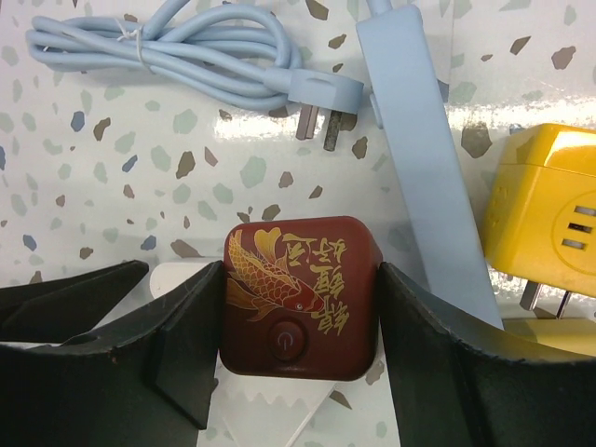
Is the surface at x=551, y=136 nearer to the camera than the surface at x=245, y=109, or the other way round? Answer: surface at x=551, y=136
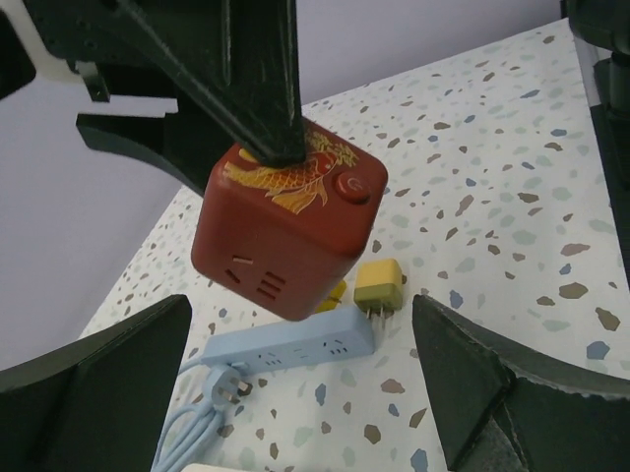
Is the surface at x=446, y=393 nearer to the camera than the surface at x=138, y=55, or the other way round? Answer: surface at x=446, y=393
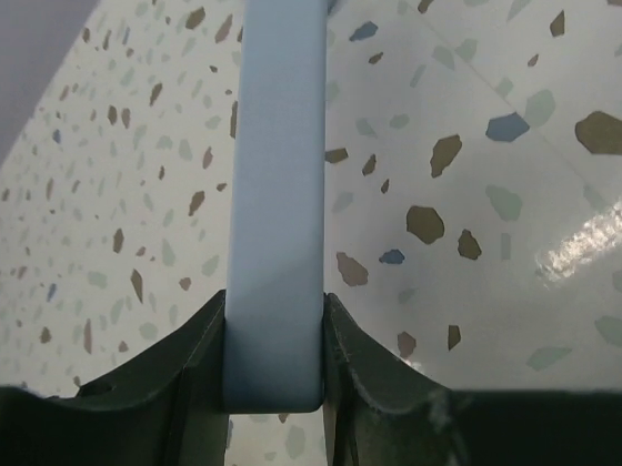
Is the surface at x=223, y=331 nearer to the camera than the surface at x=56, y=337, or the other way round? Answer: surface at x=223, y=331
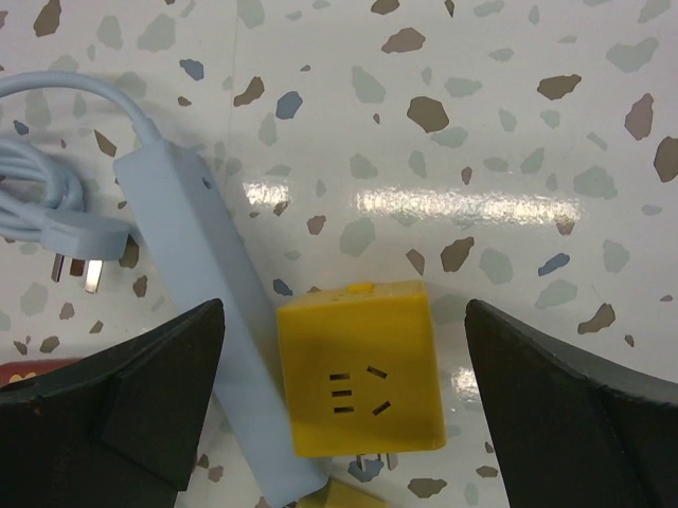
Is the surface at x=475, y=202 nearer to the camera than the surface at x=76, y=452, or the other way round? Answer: surface at x=76, y=452
